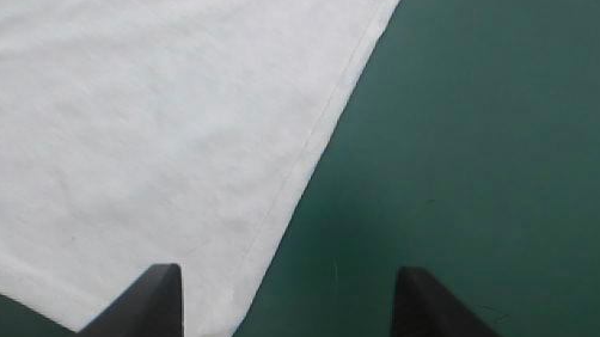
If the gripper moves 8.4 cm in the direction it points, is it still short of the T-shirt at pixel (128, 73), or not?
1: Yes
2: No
1
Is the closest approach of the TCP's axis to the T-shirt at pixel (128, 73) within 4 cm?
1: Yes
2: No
2
